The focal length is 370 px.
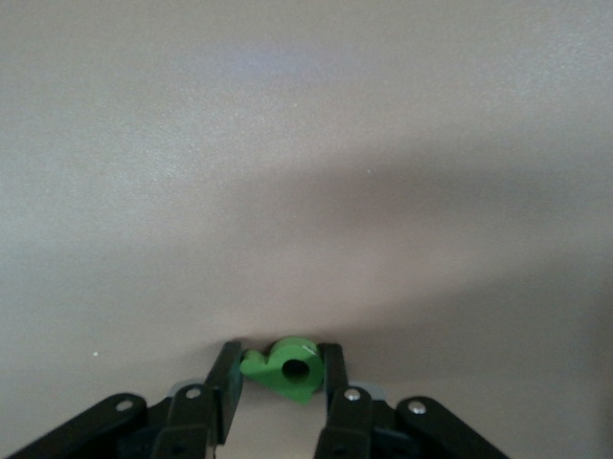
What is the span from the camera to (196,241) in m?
0.152

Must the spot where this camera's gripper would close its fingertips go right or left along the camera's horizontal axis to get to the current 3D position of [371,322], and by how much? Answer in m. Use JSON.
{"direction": "right", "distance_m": 0.036}

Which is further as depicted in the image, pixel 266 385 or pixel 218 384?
pixel 266 385

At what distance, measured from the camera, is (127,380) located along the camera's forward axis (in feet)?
0.543

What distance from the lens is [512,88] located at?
0.438ft

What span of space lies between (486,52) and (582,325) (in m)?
0.113

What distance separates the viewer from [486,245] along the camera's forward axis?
14.3cm

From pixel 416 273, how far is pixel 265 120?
8.4cm

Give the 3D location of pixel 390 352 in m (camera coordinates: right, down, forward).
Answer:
(0.034, 0.050, 0.154)

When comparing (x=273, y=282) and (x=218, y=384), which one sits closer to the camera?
(x=218, y=384)

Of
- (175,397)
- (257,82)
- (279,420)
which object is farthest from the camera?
(279,420)

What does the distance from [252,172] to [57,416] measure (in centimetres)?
14.8

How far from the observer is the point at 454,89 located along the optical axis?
13.5 centimetres

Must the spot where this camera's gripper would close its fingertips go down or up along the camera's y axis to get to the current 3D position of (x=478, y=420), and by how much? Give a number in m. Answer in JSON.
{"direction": "down", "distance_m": 0.021}

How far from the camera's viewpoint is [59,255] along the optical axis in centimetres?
15.8

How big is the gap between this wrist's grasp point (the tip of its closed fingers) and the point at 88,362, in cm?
8.9

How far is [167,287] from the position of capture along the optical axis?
156 millimetres

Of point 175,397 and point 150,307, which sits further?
point 150,307

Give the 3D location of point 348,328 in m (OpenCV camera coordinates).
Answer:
(0.016, 0.040, 0.153)

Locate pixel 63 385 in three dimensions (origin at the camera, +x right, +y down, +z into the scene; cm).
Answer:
(-11.3, 7.1, 16.9)

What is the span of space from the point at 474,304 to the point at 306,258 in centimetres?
7.0

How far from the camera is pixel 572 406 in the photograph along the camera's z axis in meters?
0.152

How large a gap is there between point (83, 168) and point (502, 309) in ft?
0.587

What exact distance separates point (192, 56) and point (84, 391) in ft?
0.507

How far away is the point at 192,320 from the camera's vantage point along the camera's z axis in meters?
0.158

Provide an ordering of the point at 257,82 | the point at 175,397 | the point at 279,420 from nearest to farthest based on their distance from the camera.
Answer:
the point at 175,397, the point at 257,82, the point at 279,420

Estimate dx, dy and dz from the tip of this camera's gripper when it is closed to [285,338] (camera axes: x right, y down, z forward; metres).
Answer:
(0.001, -0.015, -0.011)
